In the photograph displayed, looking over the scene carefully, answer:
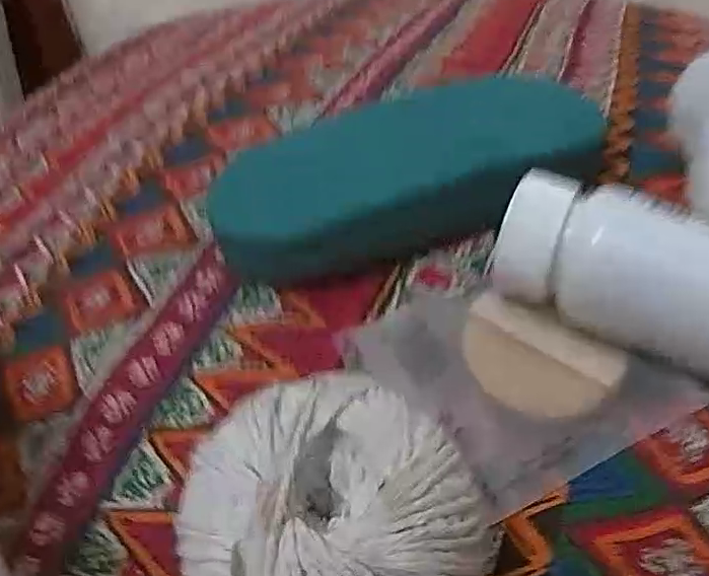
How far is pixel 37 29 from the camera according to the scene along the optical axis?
694 mm

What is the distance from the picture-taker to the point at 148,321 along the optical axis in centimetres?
24.8

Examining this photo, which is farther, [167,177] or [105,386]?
[167,177]

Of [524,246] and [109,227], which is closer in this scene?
[524,246]

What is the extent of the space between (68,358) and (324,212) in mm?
123

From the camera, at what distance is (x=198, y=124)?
38.1cm

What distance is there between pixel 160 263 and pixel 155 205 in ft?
0.176

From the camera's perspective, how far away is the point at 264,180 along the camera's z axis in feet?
0.838

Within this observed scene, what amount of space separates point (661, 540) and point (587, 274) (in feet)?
0.251

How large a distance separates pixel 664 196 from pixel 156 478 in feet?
0.766

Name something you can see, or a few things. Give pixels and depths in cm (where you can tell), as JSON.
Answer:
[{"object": "teal case", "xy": [407, 172], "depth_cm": 23.3}, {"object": "clear bag", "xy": [541, 364]}, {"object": "white bottle", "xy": [640, 282], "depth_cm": 15.8}]

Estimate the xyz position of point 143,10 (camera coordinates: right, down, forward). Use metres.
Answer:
(-0.251, -0.343, 0.669)

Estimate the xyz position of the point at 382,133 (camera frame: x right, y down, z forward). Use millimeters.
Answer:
(11, -67, 264)

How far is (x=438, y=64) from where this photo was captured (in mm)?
386

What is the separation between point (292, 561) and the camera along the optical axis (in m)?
0.113

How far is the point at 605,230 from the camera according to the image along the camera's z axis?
0.168 meters

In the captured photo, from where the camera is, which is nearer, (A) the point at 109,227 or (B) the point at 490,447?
(B) the point at 490,447

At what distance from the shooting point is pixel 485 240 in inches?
9.62
